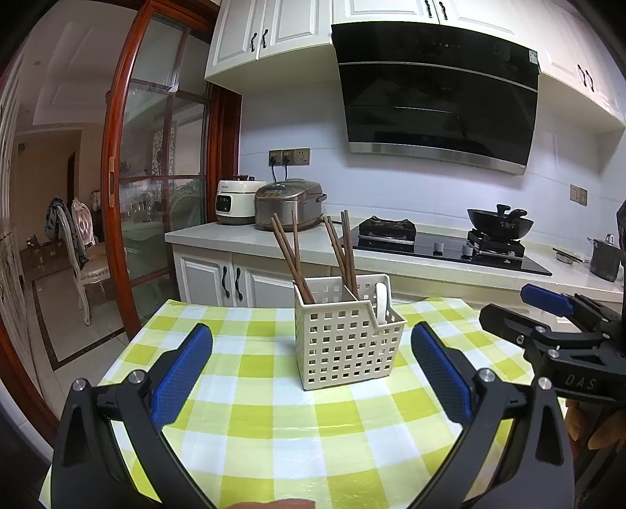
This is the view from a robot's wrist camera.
Which sits in front relative to the camera, pixel (213,153) or pixel (313,204)?
(1) pixel (313,204)
(2) pixel (213,153)
-> 1
Need the farther of pixel (326,98) and pixel (291,201) from the camera.
(1) pixel (326,98)
(2) pixel (291,201)
-> 1
Is distance camera to pixel (456,132) smaller than 180 centimeters?
(1) Yes
(2) No
-> 1
Could you estimate how far pixel (306,256) is from the camera?
(1) 73.4 centimeters
(2) 37.8 centimeters
-> 1
Give an estimate of the distance between pixel (456,132) and pixel (306,256).
(1) 175.6 centimeters
(2) 85.5 centimeters
-> 2
Is pixel (375,431) out past 60 centimeters from the camera?
(1) No
(2) Yes
-> 1
What distance is there between pixel (313,204) and pixel (326,98)?
(1) 106.9 centimeters
(2) 65.9 centimeters
(3) 173.4 centimeters
-> 2
